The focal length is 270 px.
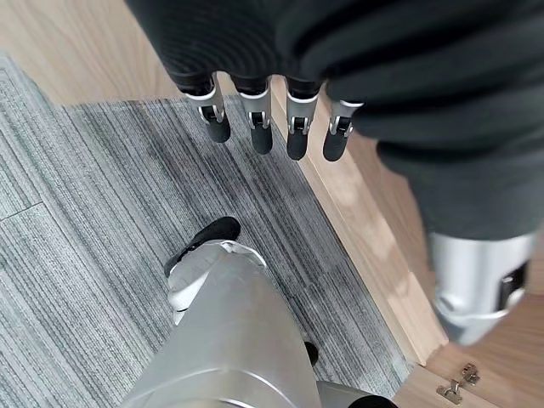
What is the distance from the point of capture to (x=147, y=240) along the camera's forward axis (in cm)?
56.0

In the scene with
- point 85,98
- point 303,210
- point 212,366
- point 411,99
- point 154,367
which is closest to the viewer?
point 411,99

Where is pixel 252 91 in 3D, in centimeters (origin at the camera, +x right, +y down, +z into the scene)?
(-1.3, -6.3, 13.2)

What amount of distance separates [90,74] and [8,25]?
124 millimetres

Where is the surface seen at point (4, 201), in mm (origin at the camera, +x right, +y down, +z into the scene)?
(-504, -33, 488)

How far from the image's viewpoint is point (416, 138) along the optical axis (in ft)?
0.231

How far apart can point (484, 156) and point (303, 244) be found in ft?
2.037

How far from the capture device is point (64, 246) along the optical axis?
1.681 feet

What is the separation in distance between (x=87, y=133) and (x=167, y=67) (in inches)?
22.99

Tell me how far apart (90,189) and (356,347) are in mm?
726

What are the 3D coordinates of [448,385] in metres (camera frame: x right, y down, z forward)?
(0.394, 0.385, 0.614)

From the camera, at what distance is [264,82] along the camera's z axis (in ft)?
0.418

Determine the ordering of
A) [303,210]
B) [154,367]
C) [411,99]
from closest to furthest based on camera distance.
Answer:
[411,99], [154,367], [303,210]

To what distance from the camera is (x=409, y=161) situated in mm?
78

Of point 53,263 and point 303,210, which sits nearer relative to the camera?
point 53,263

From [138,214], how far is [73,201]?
11.8 cm

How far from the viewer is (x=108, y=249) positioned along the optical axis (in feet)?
1.757

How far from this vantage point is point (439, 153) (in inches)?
2.74

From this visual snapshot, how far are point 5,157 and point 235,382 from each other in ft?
2.135

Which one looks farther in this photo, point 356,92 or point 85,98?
point 85,98

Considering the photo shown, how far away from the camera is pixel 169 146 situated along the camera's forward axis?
1.937 feet

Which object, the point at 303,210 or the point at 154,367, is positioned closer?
the point at 154,367

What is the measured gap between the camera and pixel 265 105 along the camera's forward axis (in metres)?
0.146
